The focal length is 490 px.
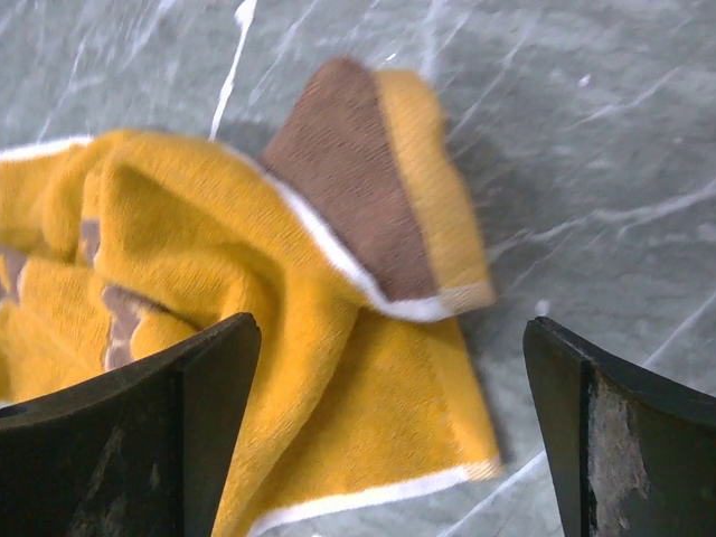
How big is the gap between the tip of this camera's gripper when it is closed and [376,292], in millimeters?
12

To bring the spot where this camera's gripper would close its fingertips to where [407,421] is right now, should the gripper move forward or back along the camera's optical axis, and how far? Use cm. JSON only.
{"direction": "forward", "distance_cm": 2.6}

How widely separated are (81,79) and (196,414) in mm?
235

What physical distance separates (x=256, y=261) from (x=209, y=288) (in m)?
0.021

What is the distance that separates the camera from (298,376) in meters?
0.175

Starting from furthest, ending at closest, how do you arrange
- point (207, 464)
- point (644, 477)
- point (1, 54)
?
1. point (1, 54)
2. point (207, 464)
3. point (644, 477)

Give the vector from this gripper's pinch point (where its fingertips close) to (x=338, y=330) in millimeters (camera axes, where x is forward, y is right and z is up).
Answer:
(23, -17, -4)

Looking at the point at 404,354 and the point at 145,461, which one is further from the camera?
the point at 404,354

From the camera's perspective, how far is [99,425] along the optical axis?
0.079m

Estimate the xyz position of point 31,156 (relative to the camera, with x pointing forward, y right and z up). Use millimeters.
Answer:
(289, -181, 63)

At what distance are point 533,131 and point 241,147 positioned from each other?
12.5cm

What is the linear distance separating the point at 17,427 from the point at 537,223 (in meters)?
0.141

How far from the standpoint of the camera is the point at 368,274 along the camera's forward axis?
150 mm

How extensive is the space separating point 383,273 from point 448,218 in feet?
0.088

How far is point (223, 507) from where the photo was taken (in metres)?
0.196

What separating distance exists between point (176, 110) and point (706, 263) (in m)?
0.227

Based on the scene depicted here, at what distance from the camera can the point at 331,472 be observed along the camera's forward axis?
191 millimetres

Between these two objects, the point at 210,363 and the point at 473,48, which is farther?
the point at 473,48

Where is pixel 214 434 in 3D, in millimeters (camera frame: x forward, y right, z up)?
(121, -34, -40)

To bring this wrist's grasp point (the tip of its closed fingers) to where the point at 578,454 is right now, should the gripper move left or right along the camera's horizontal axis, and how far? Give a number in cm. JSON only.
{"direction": "right", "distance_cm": 3.6}

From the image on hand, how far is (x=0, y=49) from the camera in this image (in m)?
0.308

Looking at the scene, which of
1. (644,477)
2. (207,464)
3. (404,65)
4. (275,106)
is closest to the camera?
(644,477)

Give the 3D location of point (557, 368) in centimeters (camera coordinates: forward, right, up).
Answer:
(11.1, 4.8, -2.4)

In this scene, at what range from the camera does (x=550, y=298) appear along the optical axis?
0.153 metres

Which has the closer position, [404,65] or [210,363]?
[210,363]

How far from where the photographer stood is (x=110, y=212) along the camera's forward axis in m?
0.200

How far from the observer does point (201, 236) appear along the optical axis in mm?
204
